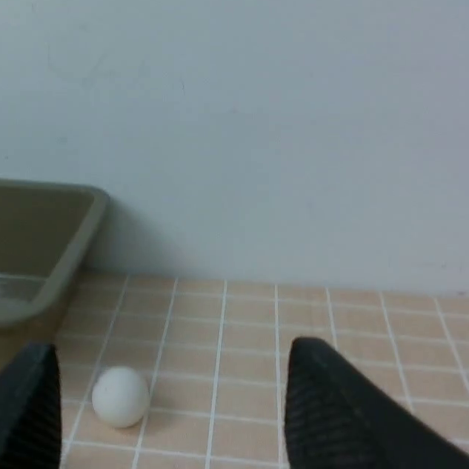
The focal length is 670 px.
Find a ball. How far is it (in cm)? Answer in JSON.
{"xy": [120, 390], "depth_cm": 46.1}
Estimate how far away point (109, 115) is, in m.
0.606
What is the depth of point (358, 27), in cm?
54.0
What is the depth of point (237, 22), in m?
0.553
